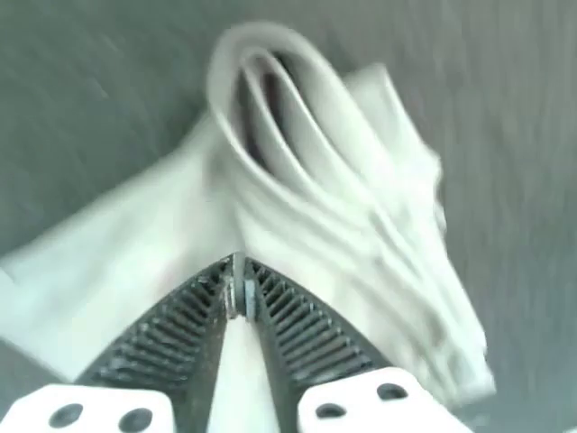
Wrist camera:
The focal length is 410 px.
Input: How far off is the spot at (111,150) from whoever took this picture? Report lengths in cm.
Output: Maybe 14.2 cm.
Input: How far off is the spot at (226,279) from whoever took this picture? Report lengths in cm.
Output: Maybe 12.1 cm.
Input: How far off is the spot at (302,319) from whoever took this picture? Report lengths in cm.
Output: Maybe 10.2 cm.
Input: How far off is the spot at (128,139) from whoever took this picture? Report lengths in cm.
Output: Maybe 14.0 cm.
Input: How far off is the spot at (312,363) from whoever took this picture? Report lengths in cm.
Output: Maybe 8.8 cm.
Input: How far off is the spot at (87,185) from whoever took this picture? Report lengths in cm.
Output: Maybe 14.8 cm.
